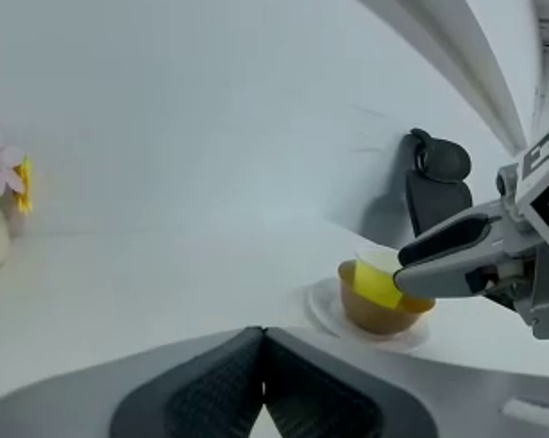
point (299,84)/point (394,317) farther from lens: point (299,84)
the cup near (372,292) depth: 27.4 cm
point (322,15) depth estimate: 49.6 cm
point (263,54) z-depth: 45.5 cm
